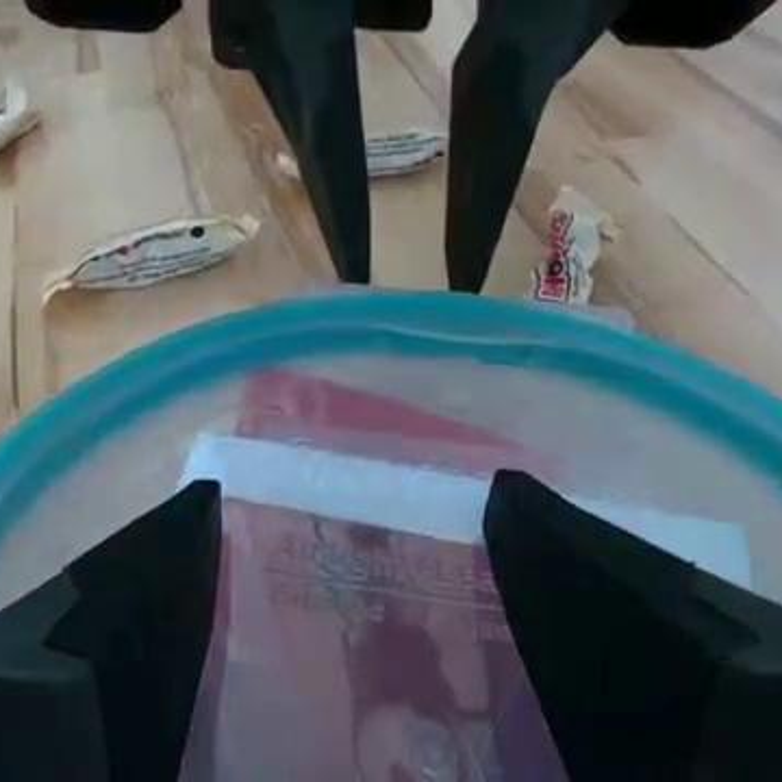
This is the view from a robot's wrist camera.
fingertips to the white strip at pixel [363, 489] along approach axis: 14 mm
